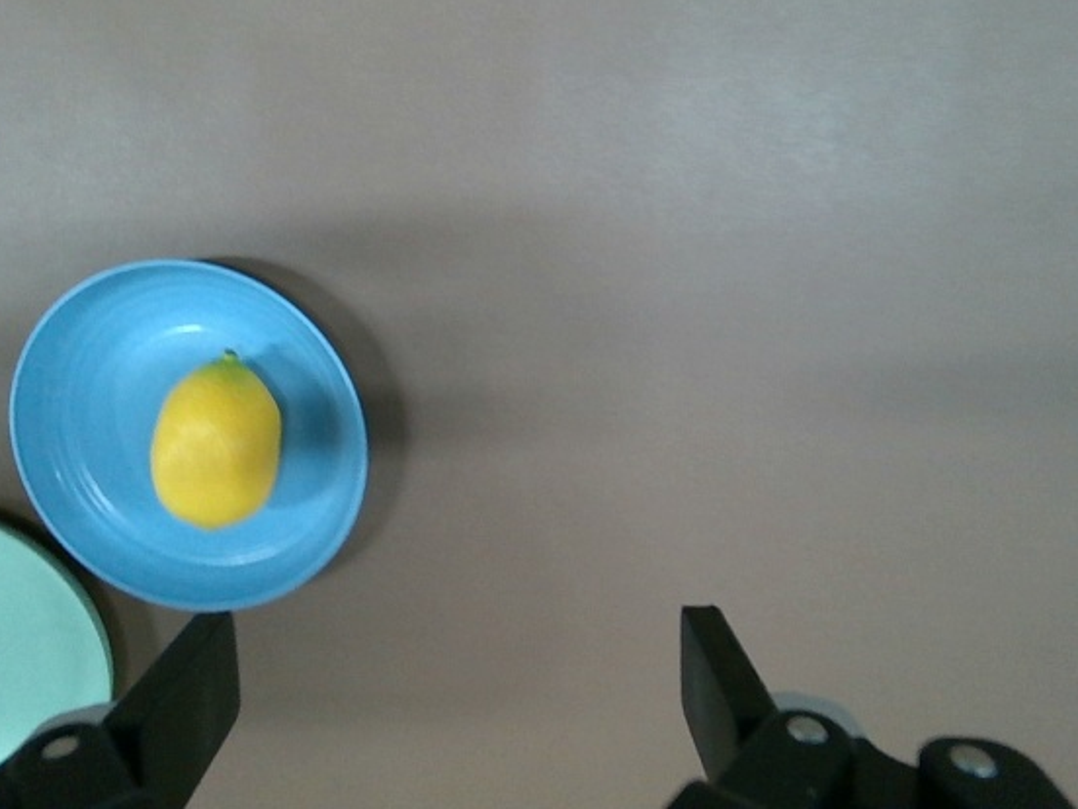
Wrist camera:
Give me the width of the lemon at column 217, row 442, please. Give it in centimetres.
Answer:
7
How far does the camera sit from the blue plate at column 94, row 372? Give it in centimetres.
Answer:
41
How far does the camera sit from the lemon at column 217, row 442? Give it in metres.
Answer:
0.36
